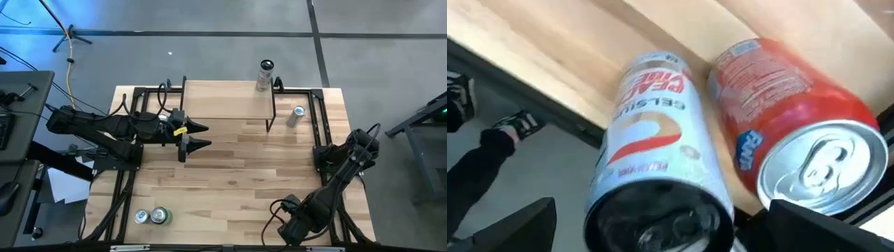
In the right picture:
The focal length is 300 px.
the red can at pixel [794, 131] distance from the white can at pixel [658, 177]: 66 mm
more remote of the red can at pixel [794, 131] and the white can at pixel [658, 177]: the red can
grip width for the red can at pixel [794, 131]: 57 mm
